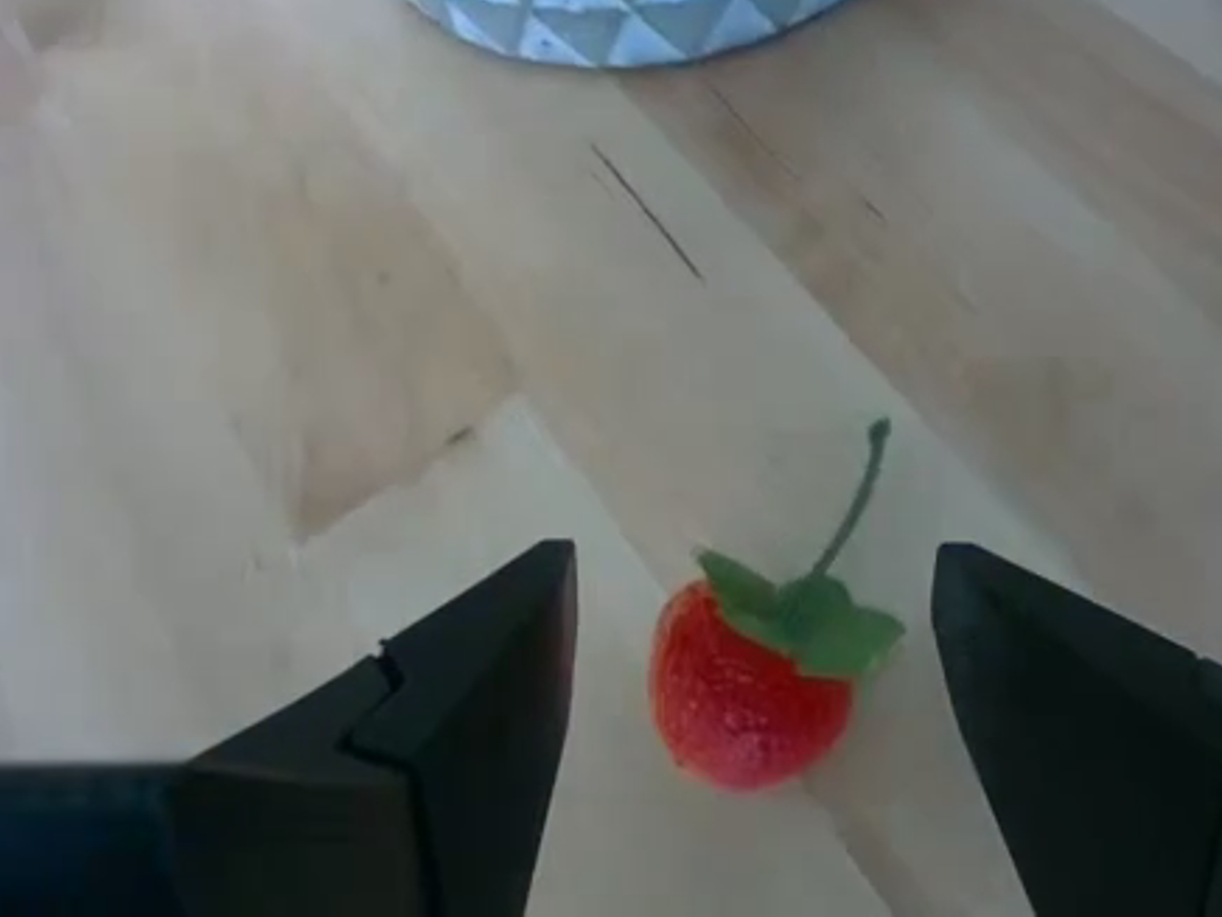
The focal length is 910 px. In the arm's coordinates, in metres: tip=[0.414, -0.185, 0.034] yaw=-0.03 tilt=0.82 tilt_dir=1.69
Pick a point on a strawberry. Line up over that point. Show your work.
Strawberry: pixel (758, 680)
Spot straight below the gripper: (764, 599)
Error right in the image ~ -0.001 m
Error up in the image ~ -0.010 m
Image right, in the arm's axes = (cos(yaw), sin(yaw)) = (cos(-0.03), sin(-0.03)) = (1.000, -0.030)
Image up, in the arm's axes = (-sin(yaw), cos(yaw)) = (0.030, 1.000)
Move = error right * image right + error up * image up = -0.001 * (1.000, -0.030) + (-0.010) * (0.030, 1.000) = (-0.001, -0.010) m
Target = tip + move = (0.414, -0.185) + (-0.001, -0.010) = (0.413, -0.195) m
Length of the move = sqrt((-0.001)**2 + (-0.010)**2) = 0.010 m
Lined up before moving (within 0.02 m)? 0.010 < 0.02, so yes
